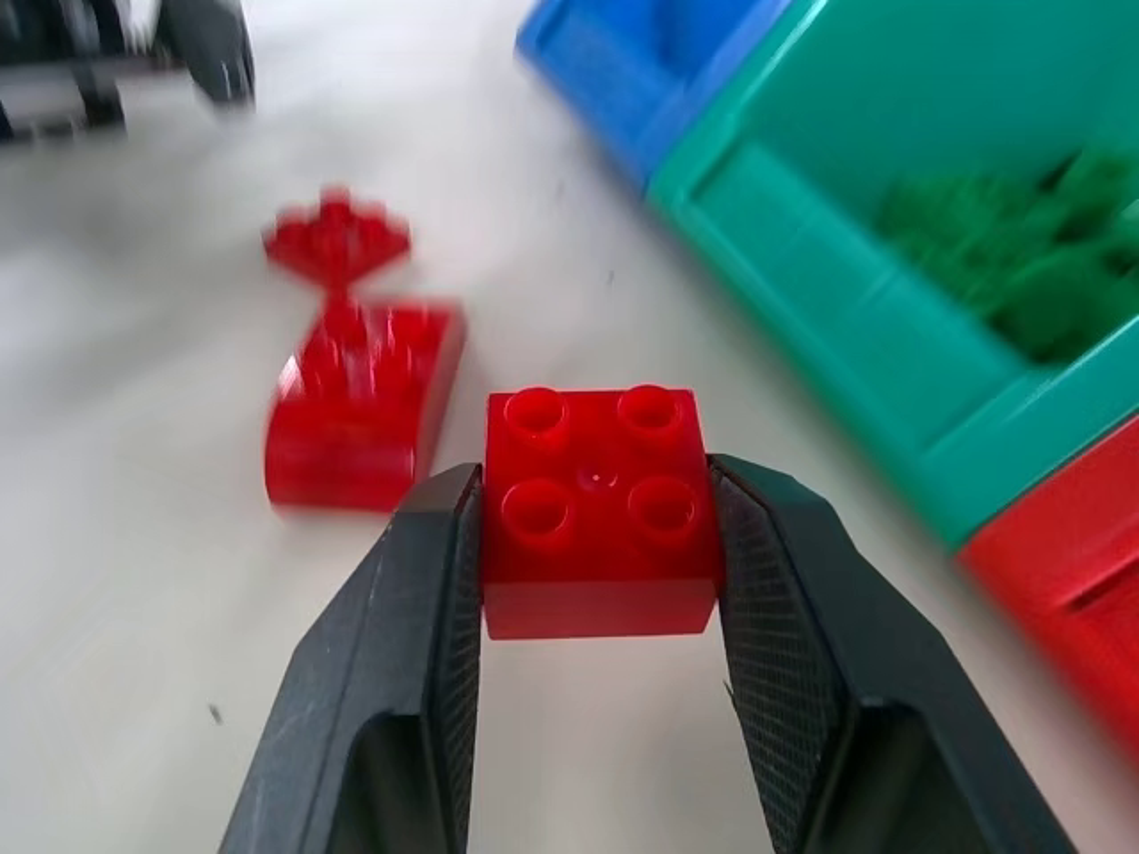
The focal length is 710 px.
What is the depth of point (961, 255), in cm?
18.8
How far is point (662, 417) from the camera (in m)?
0.100
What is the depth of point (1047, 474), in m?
0.112
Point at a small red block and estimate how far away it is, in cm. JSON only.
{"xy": [600, 509], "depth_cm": 9.1}
